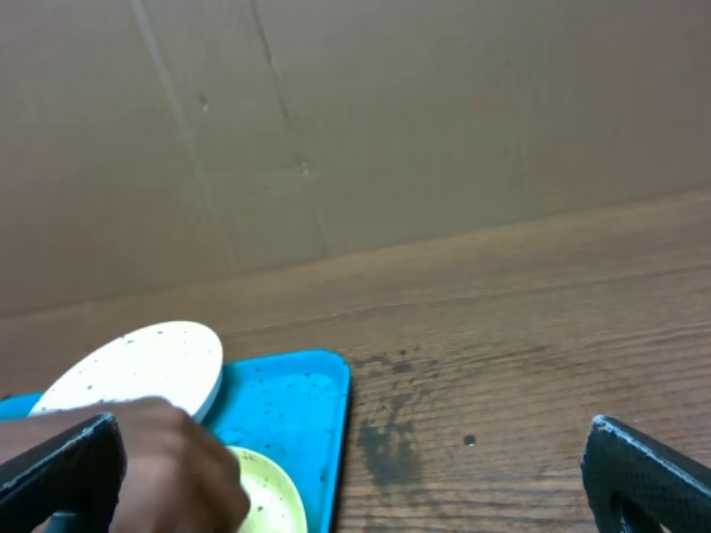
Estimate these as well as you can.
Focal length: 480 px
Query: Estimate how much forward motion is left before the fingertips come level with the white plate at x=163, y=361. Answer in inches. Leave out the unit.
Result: 12.5
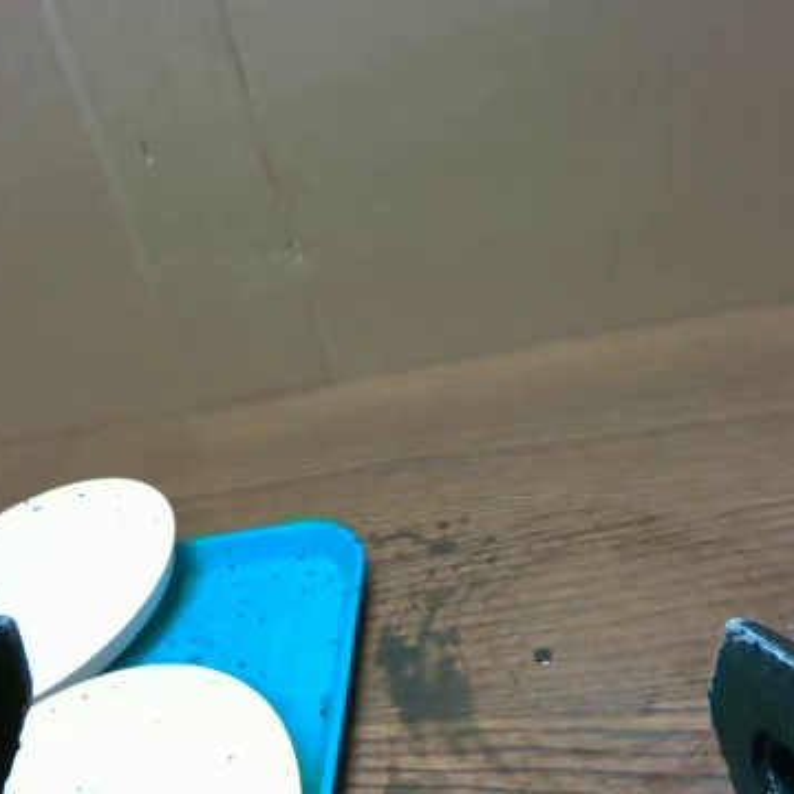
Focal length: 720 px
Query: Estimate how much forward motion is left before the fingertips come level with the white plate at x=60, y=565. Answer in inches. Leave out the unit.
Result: 11.9
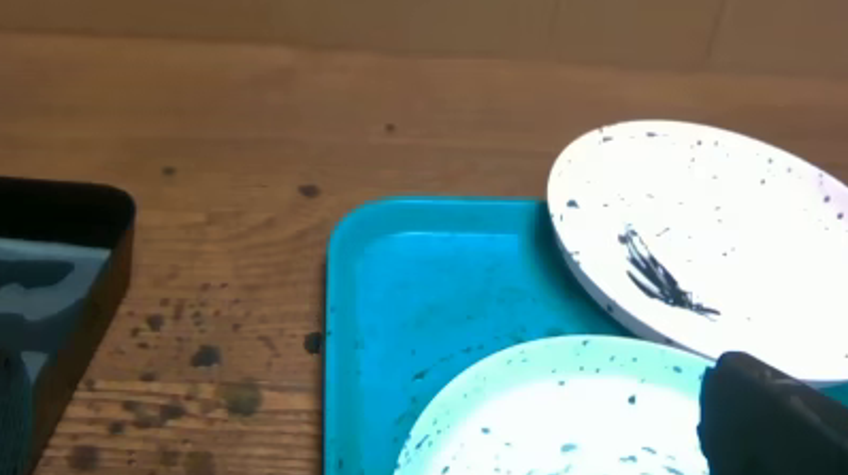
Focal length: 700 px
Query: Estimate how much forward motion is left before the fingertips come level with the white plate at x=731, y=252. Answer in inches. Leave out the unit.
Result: 9.5
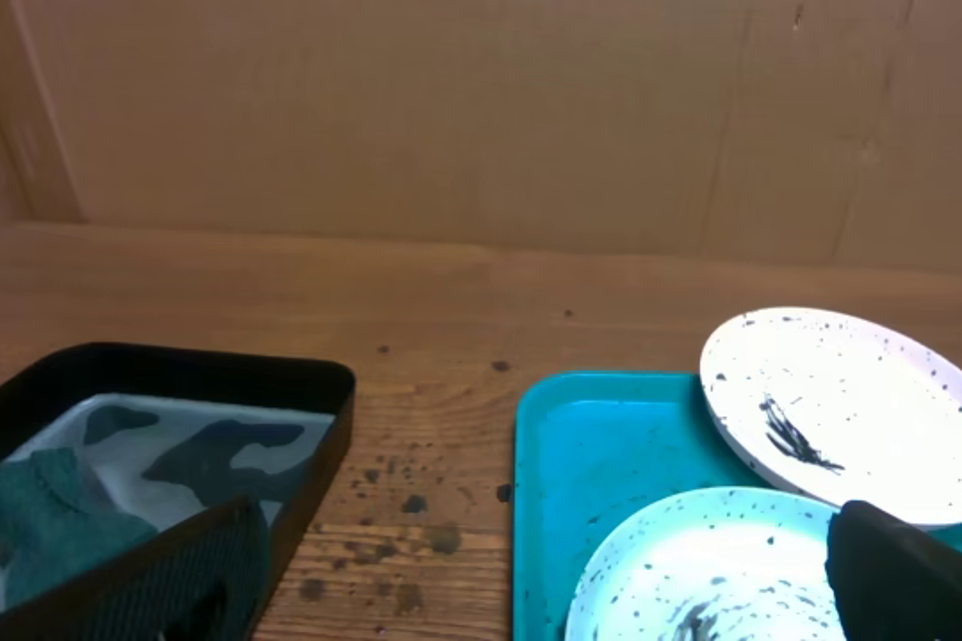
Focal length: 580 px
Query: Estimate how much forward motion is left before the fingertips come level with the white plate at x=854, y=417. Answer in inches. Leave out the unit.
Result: 9.5
